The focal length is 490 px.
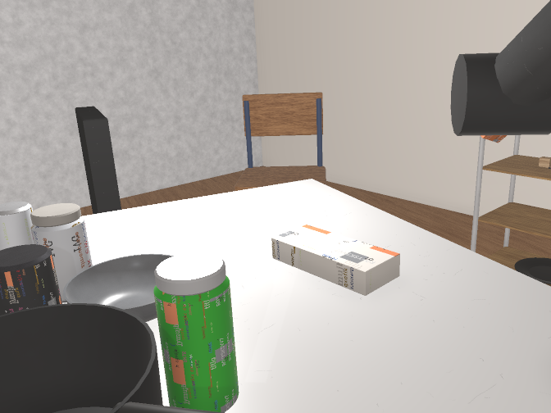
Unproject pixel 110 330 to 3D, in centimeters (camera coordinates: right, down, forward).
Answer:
(-15.1, 11.4, 45.2)

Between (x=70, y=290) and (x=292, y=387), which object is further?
(x=70, y=290)

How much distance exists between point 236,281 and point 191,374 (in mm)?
300

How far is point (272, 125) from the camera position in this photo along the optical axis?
102.16 inches

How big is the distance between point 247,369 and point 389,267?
274 mm

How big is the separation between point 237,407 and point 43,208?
0.409 meters

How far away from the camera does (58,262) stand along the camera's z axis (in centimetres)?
67.6

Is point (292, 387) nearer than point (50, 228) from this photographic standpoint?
Yes

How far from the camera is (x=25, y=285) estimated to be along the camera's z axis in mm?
566

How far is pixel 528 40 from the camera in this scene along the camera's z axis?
50.9 centimetres

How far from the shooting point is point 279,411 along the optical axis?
1.536ft

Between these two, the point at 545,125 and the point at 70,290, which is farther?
the point at 70,290

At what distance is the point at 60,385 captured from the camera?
1.558 ft

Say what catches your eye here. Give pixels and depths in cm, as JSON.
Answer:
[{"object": "jar", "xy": [62, 239], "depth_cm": 67.0}, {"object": "box", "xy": [337, 258], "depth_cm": 70.7}]

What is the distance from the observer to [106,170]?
1.778 metres

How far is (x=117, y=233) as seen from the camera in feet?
3.145

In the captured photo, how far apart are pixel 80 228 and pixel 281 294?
0.968 ft

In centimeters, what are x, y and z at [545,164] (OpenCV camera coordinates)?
(99.5, -15.6, 176.5)
